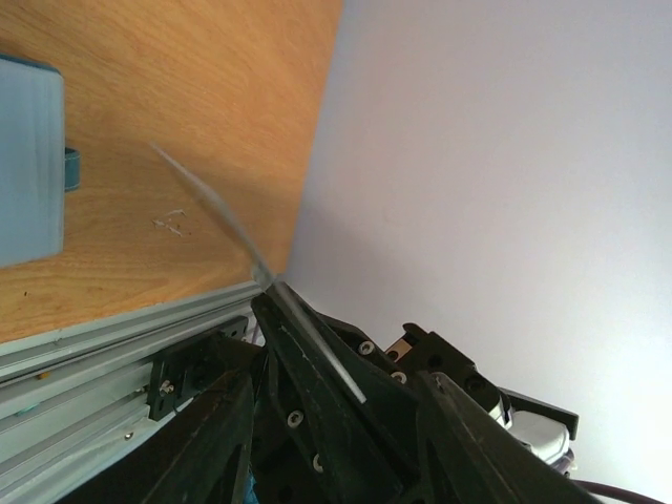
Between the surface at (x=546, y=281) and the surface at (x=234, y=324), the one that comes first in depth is the surface at (x=234, y=324).
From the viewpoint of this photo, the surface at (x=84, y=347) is 307 mm away.
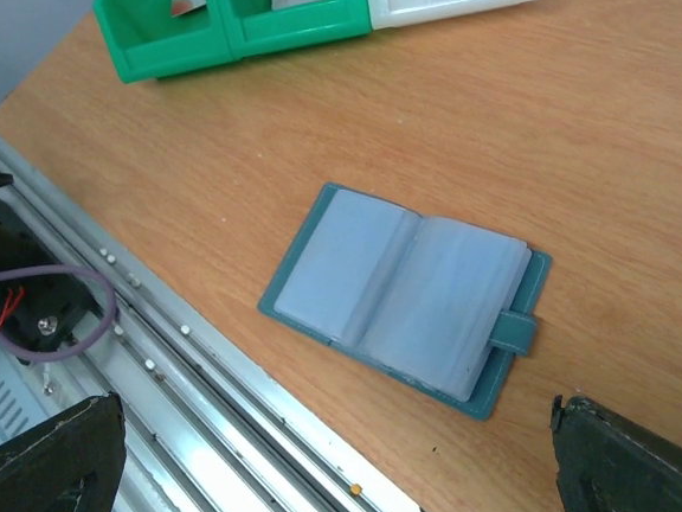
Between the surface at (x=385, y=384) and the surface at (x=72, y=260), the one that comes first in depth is the surface at (x=385, y=384).
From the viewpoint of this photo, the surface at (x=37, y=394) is 341 mm away.
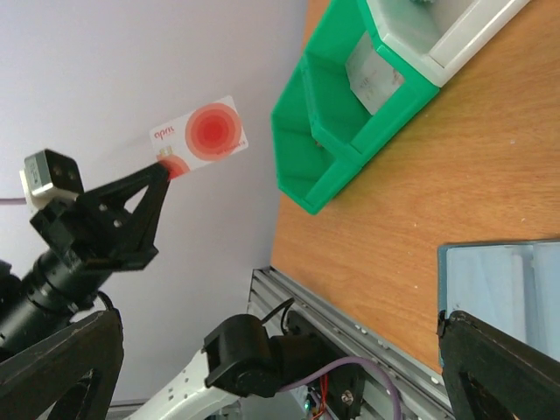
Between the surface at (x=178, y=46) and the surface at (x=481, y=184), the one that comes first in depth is the surface at (x=481, y=184).
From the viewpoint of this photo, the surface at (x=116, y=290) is 661 mm away.
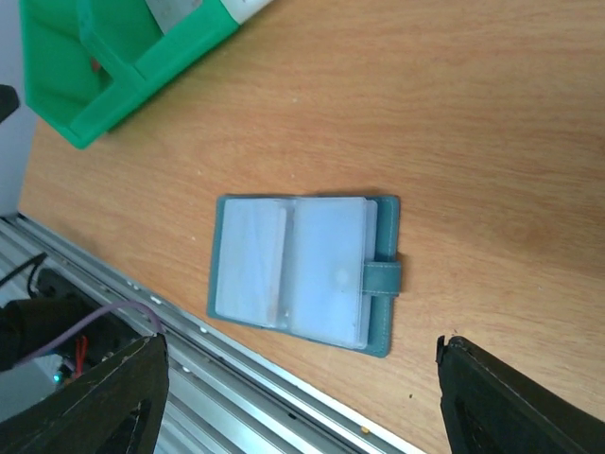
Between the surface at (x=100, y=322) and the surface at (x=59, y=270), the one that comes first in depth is the surface at (x=100, y=322).
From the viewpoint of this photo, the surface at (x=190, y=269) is 341 mm away.
